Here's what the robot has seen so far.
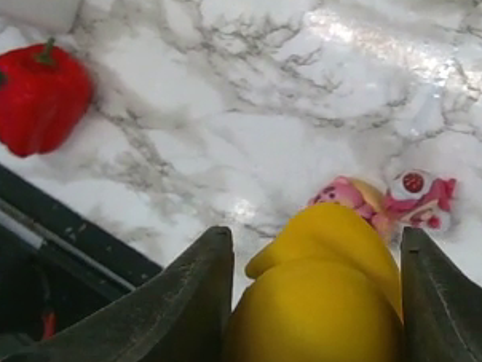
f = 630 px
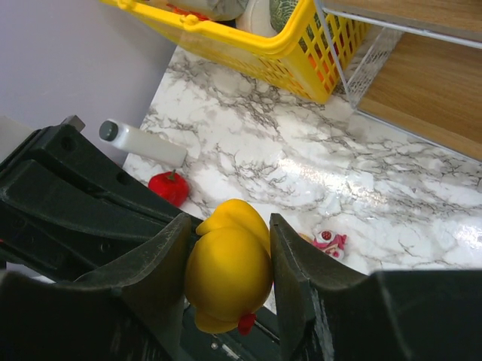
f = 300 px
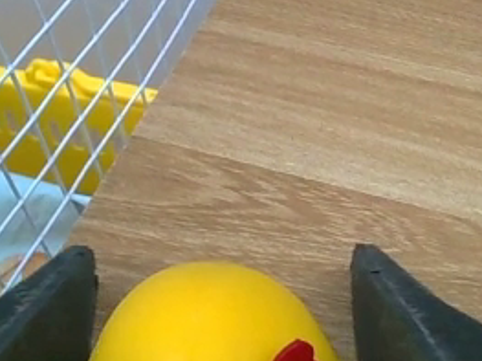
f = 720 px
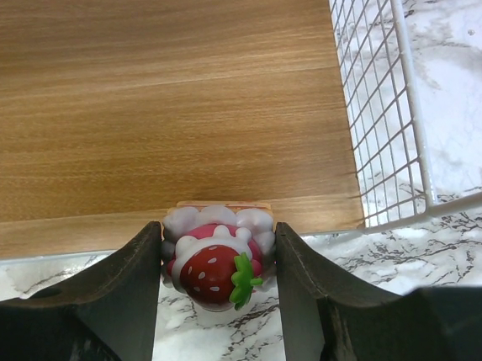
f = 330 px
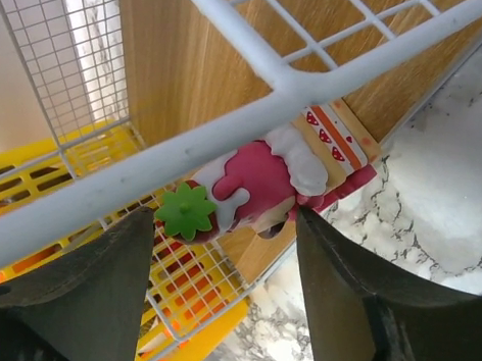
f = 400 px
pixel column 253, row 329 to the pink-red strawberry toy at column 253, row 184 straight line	353mm
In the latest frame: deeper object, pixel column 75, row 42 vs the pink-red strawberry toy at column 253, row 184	Pixel column 75, row 42
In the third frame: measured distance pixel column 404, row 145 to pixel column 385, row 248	30mm
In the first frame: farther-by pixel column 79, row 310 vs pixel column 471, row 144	161mm
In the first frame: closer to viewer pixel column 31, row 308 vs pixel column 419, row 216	Pixel column 419, row 216
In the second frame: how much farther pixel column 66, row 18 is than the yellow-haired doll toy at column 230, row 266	449mm
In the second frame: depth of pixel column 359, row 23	436mm
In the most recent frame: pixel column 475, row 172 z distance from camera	128mm
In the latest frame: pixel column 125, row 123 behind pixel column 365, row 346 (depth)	316mm
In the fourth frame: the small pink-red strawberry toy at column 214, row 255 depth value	116mm
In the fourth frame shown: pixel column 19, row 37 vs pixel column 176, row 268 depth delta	108mm
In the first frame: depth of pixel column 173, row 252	539mm
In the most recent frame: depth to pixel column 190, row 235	123mm
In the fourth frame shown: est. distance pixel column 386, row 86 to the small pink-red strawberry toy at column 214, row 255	160mm
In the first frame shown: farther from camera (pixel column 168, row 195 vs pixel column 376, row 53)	Pixel column 168, row 195
